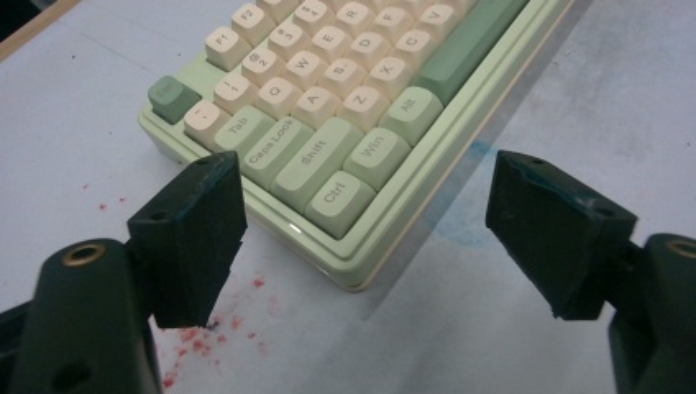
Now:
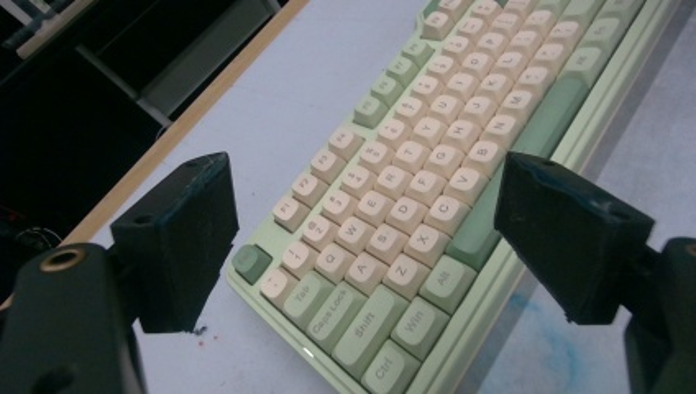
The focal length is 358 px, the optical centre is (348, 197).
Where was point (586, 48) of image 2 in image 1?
out of view
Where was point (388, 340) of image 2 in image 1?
[339, 171]
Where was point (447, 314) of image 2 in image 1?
[408, 144]
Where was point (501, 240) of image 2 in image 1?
[471, 76]
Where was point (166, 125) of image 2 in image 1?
hidden
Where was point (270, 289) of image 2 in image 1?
[197, 121]
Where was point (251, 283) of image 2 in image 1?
[172, 122]
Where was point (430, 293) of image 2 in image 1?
[393, 119]
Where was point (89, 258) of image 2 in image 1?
on the gripper
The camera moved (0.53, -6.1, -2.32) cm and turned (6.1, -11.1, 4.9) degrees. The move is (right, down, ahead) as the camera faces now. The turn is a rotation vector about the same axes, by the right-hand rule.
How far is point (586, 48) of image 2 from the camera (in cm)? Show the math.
Match in image 1: out of view, so can't triangulate
Depth: about 19.4 cm
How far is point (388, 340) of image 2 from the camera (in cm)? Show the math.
Match in image 1: (339, 171)
Lens distortion: small
With the camera's turn undone = (339, 171) rotated by (-6.1, 11.1, -4.9) degrees = (408, 207)
Disparity in y = 207 - 340 = -133 px
Pixels from centre = 207 - 197 = 10 px
Depth = (focal length * move down - pixels from centre * move ahead) / disparity = (358 * (-6.1) - 10 * (-2.32)) / (-133) = (-2183.8 - (-23.2)) / (-133) = -2160.6 / (-133) = 16.2 cm
